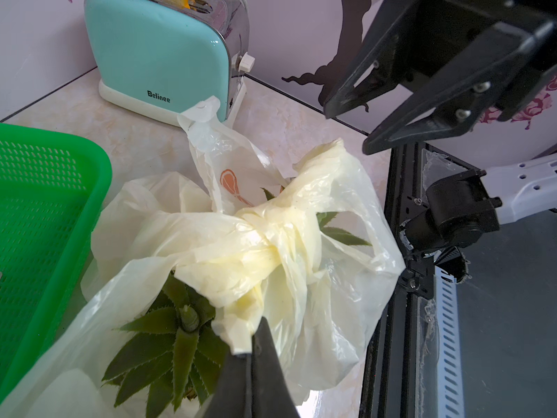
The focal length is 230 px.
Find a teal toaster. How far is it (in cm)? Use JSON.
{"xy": [170, 48], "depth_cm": 37.0}
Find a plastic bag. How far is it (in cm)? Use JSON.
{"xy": [251, 251], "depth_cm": 10.1}
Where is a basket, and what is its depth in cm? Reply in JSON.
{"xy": [9, 186], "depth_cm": 35.0}
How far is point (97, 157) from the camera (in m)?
0.31
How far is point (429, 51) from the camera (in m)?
0.16
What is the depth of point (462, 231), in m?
0.34
